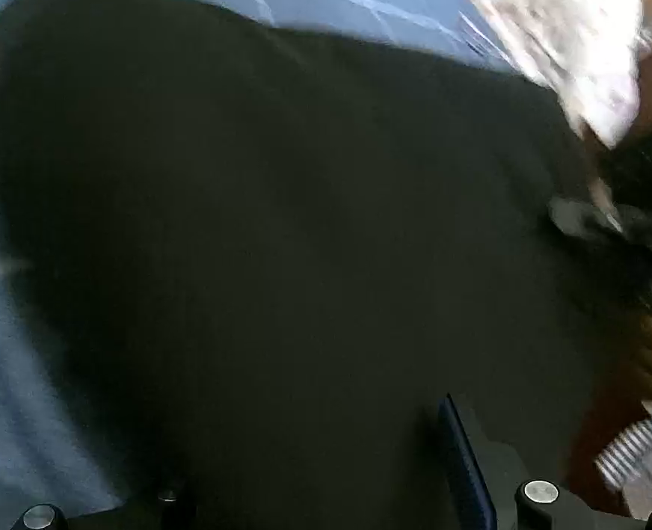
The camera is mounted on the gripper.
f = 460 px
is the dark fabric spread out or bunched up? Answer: mostly spread out
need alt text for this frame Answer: Dark cloth lying over bluish fabric, seen from a gripper camera.
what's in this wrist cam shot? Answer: A big piece of dark fabric fills most of the view, with bluish cloth at the top and left, some blurry clutter on the right and parts of the gripper along the bottom edge.
Say the depth of the point located at column 278, row 241. (in centimeters) Round it. Tell me briefly. Answer: The point located at column 278, row 241 sits about 14cm away.
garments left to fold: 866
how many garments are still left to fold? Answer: There are 866 garments left to fold.
